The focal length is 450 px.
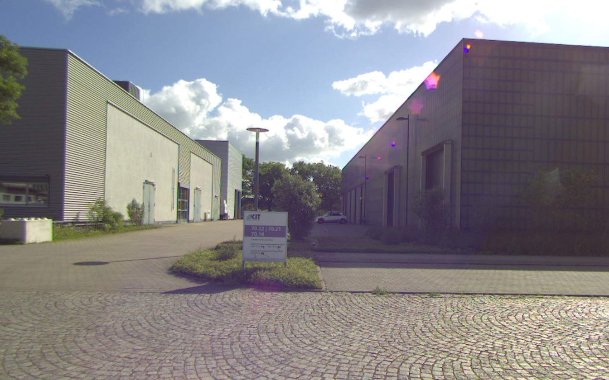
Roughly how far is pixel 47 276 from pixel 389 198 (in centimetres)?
3624

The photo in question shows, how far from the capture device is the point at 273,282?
8278 millimetres

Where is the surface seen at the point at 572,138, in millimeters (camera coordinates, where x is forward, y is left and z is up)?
(23261, -14522, 2689)

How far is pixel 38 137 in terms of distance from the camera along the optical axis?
22.9 m

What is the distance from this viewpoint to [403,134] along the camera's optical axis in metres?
35.8

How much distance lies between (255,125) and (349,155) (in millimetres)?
58492

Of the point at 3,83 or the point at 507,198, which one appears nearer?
the point at 3,83

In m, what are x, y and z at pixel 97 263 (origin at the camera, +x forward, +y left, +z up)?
(10.25, 4.59, -1.58)

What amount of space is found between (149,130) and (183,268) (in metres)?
28.8

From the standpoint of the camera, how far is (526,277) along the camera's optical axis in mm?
9371

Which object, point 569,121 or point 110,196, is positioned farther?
point 110,196

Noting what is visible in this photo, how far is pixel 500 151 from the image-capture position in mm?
23132

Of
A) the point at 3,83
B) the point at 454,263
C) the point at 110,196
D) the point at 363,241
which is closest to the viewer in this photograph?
the point at 454,263

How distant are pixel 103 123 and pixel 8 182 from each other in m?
5.77

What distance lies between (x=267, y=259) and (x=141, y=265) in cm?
292

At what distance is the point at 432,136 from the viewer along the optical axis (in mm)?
27813

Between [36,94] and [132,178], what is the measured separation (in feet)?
33.4

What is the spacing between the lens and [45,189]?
2287 centimetres

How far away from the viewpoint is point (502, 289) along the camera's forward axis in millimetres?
8065

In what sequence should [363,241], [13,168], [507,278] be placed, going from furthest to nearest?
1. [13,168]
2. [363,241]
3. [507,278]

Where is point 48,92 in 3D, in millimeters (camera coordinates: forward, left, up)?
(22986, 12417, 4556)

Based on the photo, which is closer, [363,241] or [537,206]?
[363,241]

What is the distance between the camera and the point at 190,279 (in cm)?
838
